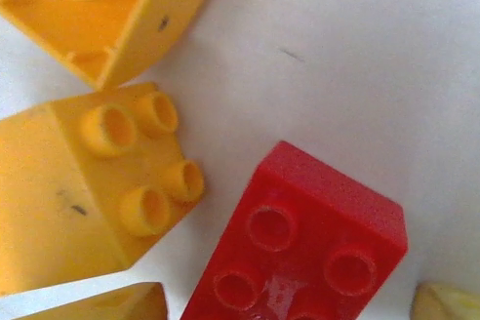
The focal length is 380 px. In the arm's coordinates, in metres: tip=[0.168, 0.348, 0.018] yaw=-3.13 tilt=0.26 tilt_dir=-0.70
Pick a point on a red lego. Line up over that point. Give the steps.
Red lego: pixel (290, 294)
Going straight down, the gripper lands at: (293, 302)
Gap right in the image ~ 0.002 m
Gap up in the image ~ 0.013 m
Image right, in the arm's axes = (cos(yaw), sin(yaw)) = (cos(-3.13), sin(-3.13)) = (-1.000, -0.012)
Image up, in the arm's axes = (-sin(yaw), cos(yaw)) = (0.012, -1.000)
Move = gap right * image right + gap up * image up = 0.002 * (-1.000, -0.012) + 0.013 * (0.012, -1.000) = (-0.002, -0.013) m
Target = tip + move = (0.168, 0.348) + (-0.002, -0.013) = (0.166, 0.335) m
Distance to move = sqrt((-0.002)**2 + (-0.013)**2) = 0.013 m
Lined up before the move (within 0.02 m)? 0.013 < 0.02, so yes
